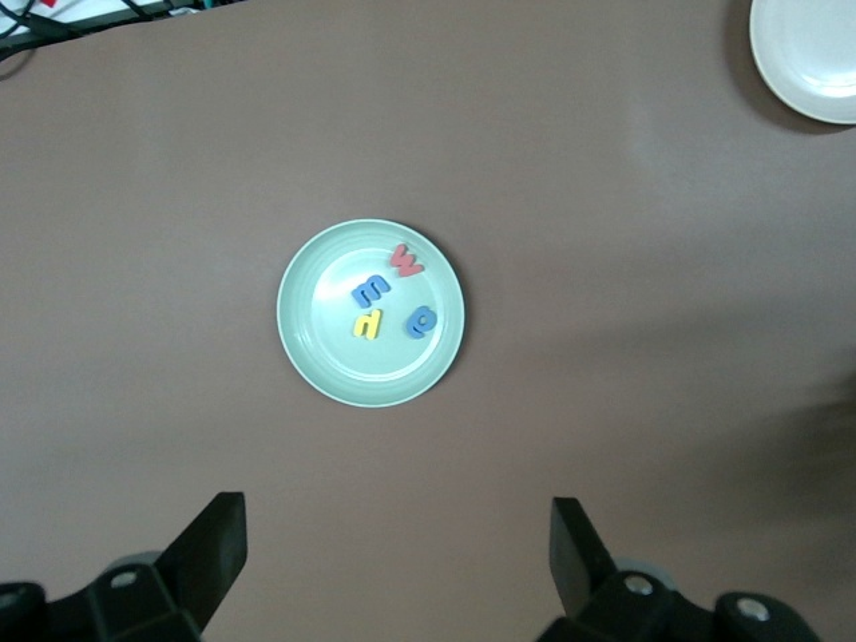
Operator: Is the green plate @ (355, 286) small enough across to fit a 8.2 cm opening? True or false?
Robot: False
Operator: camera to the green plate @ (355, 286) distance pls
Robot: 0.567 m
